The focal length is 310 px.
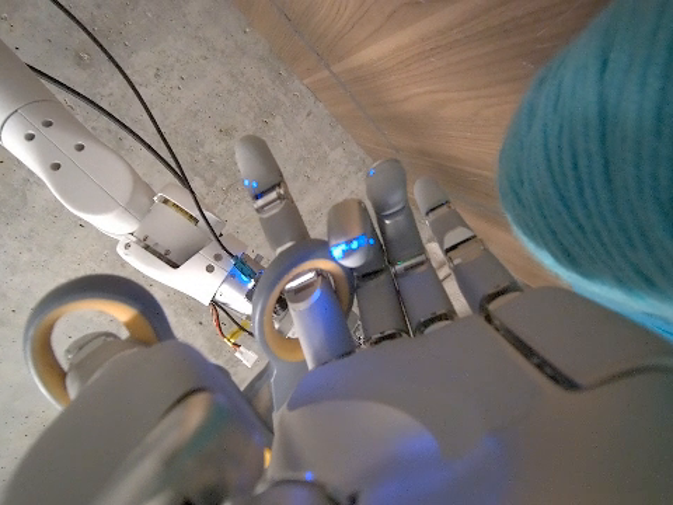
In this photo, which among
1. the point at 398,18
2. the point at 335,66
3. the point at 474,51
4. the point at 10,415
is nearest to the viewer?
the point at 474,51

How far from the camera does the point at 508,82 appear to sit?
22.6cm

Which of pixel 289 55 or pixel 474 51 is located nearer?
pixel 474 51

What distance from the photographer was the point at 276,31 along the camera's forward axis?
53.8cm

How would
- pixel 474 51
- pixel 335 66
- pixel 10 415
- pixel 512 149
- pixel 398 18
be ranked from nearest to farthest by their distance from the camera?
pixel 512 149 < pixel 474 51 < pixel 398 18 < pixel 335 66 < pixel 10 415

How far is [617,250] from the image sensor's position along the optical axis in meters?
0.09

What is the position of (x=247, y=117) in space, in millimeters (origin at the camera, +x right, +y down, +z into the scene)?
(-192, -269, 689)

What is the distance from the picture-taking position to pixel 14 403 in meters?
0.76

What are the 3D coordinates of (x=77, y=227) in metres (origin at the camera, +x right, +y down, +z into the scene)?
(-0.546, -0.047, 0.676)

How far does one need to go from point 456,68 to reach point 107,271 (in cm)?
79.2

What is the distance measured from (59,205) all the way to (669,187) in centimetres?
87.0

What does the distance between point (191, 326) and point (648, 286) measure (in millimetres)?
883

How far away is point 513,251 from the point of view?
51.9cm

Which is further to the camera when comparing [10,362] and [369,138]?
[10,362]

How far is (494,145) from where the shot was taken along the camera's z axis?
306 millimetres

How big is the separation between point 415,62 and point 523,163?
219mm

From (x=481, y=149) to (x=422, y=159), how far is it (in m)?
0.17

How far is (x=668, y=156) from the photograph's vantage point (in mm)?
69

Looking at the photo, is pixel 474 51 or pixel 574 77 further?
pixel 474 51

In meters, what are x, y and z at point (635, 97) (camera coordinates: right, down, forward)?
(0.073, -0.034, 0.075)

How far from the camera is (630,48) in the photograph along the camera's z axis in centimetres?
7.9

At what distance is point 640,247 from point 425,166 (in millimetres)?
455

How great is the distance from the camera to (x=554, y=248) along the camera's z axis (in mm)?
119
